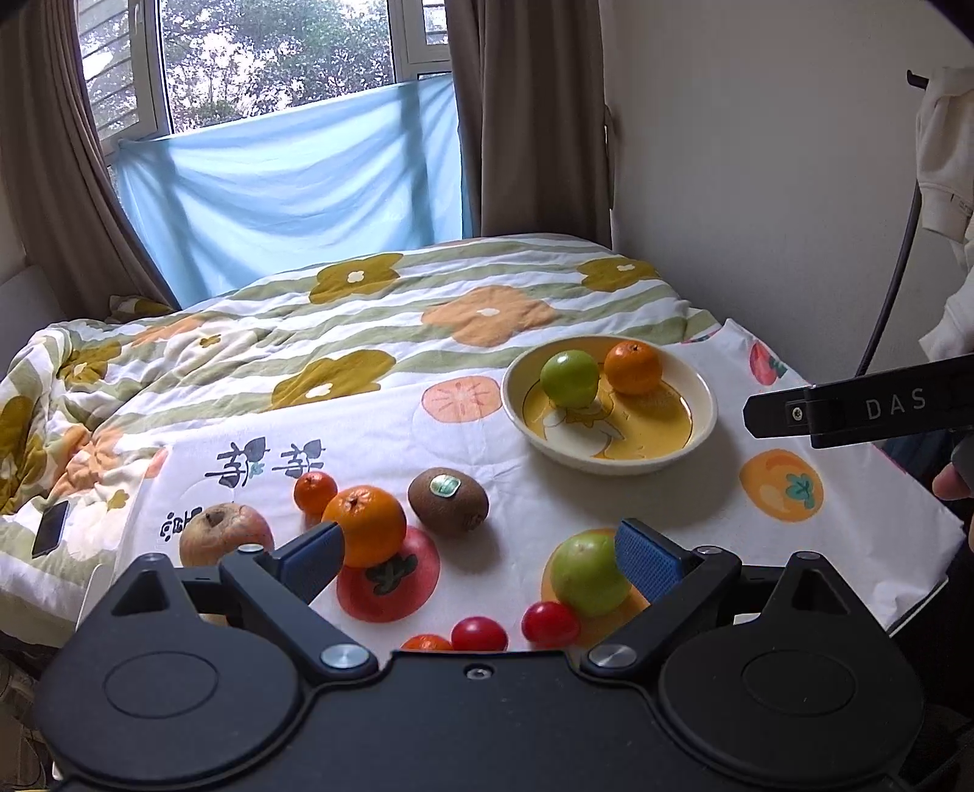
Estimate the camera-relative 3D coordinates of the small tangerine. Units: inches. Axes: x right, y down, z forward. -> (-5.1, 2.2, 13.5)
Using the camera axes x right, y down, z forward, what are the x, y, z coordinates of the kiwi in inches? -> (-0.8, 2.2, 12.3)
